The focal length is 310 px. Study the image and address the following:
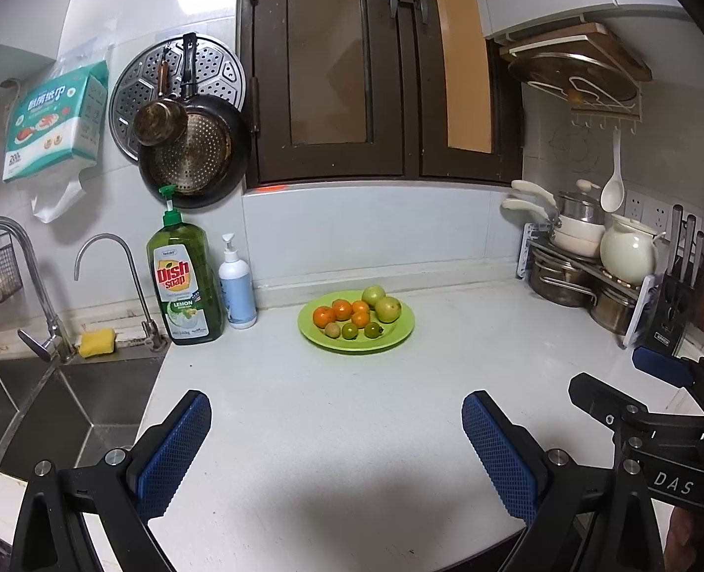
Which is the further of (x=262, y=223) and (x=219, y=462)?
(x=262, y=223)

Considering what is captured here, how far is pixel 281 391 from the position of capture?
41.2 cm

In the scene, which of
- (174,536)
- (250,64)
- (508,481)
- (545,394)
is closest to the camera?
(508,481)

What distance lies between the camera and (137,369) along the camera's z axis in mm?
494

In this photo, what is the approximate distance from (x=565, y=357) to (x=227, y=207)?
720 millimetres

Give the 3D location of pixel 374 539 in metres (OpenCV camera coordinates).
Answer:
(0.025, 0.238, 0.214)

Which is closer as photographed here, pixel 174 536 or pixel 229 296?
pixel 174 536

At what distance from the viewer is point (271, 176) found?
62.3 centimetres

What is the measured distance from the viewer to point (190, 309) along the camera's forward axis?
48.6cm

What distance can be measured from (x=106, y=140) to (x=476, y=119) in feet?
2.935

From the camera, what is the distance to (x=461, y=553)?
0.189 metres

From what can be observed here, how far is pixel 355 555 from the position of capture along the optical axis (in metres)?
0.198

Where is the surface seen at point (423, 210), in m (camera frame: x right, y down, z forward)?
(0.166, -0.175, 0.674)

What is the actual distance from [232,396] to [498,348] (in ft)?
1.502

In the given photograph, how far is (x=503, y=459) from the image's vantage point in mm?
74

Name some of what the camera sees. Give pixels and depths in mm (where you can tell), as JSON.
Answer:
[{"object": "counter", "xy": [340, 440], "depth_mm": 334}, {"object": "sink", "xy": [42, 415]}]

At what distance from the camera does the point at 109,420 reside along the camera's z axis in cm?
51.4

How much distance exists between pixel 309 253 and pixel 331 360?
0.257 metres
